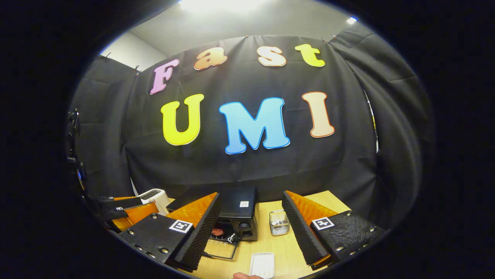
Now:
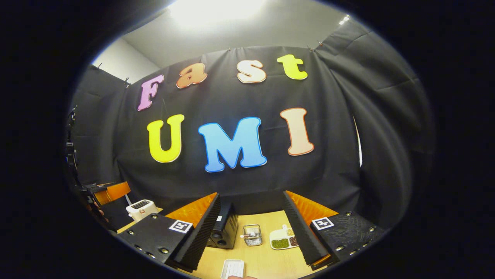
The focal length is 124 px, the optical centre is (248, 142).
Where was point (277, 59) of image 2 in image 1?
[295, 47]
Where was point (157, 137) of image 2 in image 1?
[172, 119]
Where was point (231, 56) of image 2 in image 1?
[249, 42]
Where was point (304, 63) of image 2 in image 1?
[321, 52]
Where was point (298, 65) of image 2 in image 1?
[315, 54]
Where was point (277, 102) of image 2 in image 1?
[298, 86]
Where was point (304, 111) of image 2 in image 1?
[324, 95]
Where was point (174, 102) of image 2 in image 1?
[191, 83]
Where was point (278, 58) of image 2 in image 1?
[296, 46]
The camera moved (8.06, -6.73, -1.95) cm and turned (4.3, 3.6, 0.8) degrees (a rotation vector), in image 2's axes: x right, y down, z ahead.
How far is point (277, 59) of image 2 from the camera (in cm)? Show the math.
Same point in image 1: (295, 47)
Lens distortion: too large to triangulate
Estimated depth ≈ 69.9 cm
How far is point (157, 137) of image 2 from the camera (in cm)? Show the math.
Same point in image 1: (172, 119)
Lens distortion: too large to triangulate
Estimated depth ≈ 61.9 cm
